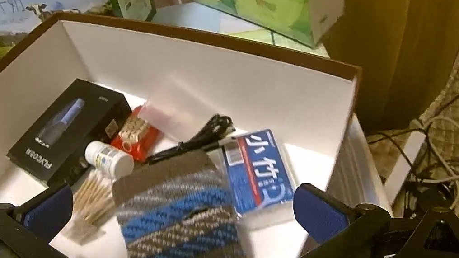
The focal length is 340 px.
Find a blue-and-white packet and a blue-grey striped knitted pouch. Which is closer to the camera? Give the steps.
Blue-and-white packet: pixel (258, 171), depth ~ 27.4 cm
Blue-grey striped knitted pouch: pixel (180, 221), depth ~ 24.5 cm
Compare the depths: 24.5 < 27.4
Closer to the camera: blue-grey striped knitted pouch
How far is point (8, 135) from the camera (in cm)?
36.0
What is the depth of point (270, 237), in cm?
26.3
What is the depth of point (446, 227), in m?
0.065
